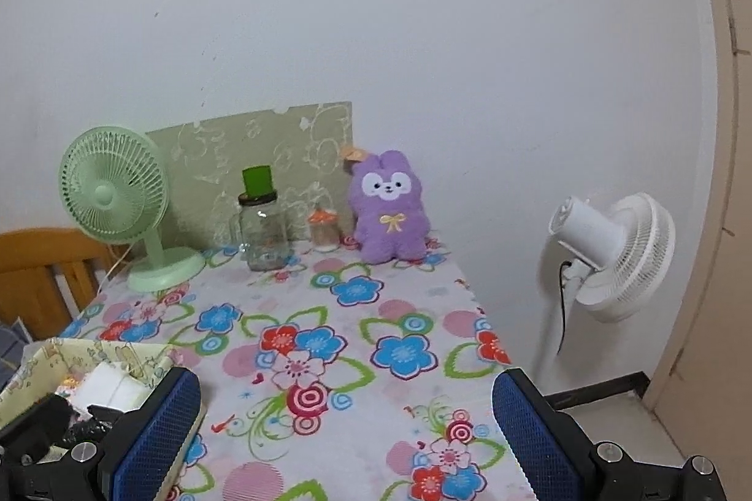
true width of the purple plush rabbit (centimetres): 12.5
the white fan @ [622, 249] → the purple plush rabbit @ [384, 191] length (centimetres): 50.1
depth to the purple plush rabbit (centimetres): 68.0
camera range to the white fan (centimetres): 60.9
